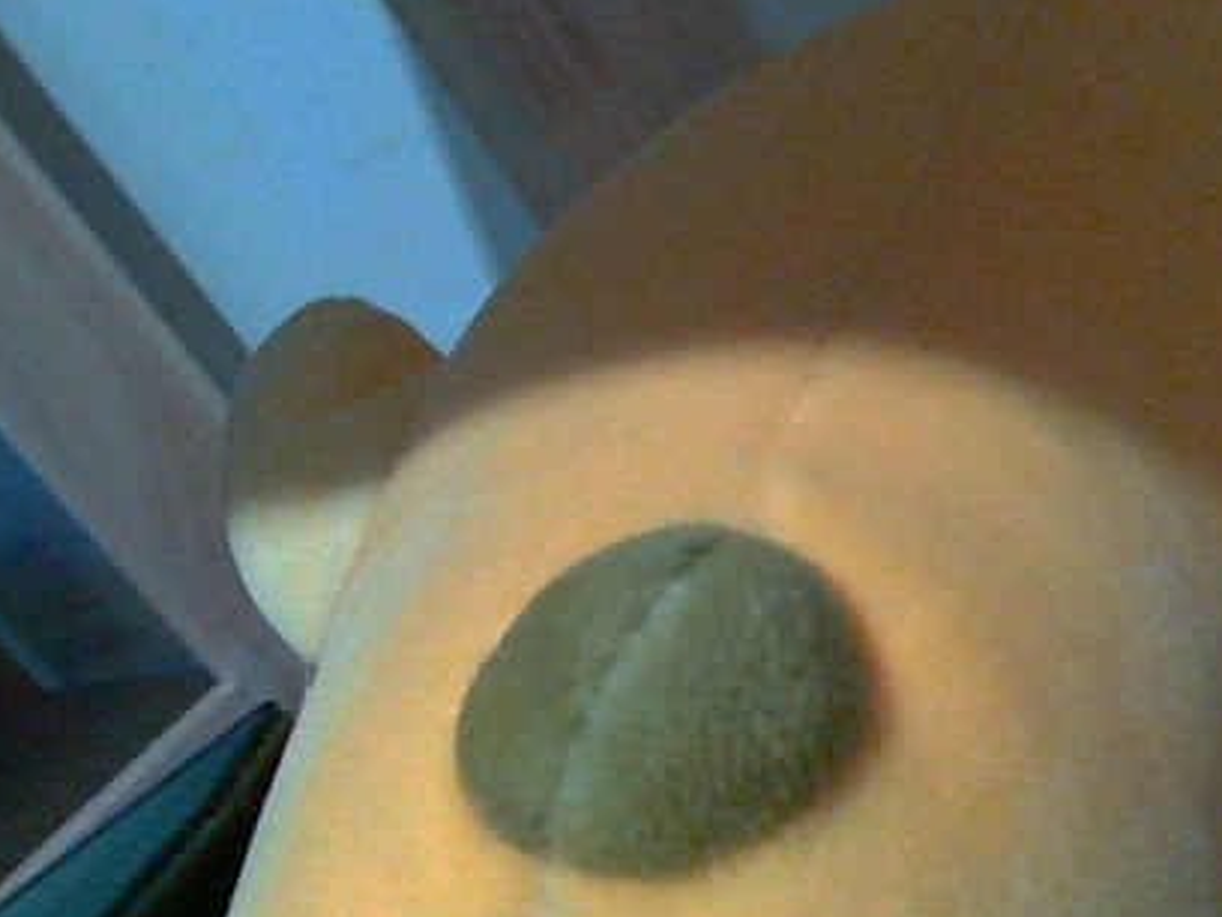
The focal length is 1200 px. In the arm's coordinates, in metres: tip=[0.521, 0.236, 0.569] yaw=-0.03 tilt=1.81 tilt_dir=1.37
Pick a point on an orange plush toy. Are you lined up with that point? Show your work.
Orange plush toy: at (989, 501)
Where the gripper would land if lowered vertically: (782, 750)
Gap right in the picture: about 0.024 m
Gap up in the picture: about -0.022 m (measured in the arm's xy plane; from this camera angle, the point appears above the landing spot)
Picture right, in the arm's axes = (cos(yaw), sin(yaw)) = (cos(-0.03), sin(-0.03)) = (1.000, -0.030)
Picture up, in the arm's axes = (-sin(yaw), cos(yaw)) = (0.030, 1.000)
Move = gap right * picture right + gap up * picture up = 0.024 * (1.000, -0.030) + (-0.022) * (0.030, 1.000) = (0.023, -0.023) m
Target = tip + move = (0.521, 0.236) + (0.023, -0.023) = (0.544, 0.213) m
Length of the move = sqrt(0.023^2 + (-0.023)^2) = 0.033 m
Lined up (within 0.02 m)? 0.033 >= 0.02, so no
